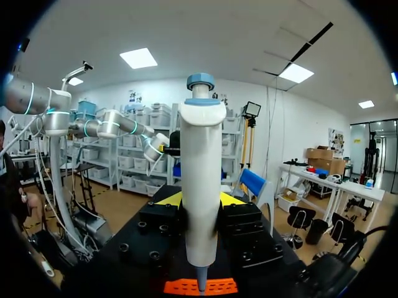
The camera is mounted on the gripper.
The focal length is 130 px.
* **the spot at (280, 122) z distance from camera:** 2.71 m
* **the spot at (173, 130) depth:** 2.21 m
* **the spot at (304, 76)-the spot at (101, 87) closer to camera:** The spot at (304, 76)
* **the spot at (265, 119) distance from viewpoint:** 2.71 m
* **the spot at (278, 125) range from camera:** 2.71 m
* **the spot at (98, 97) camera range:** 2.79 m
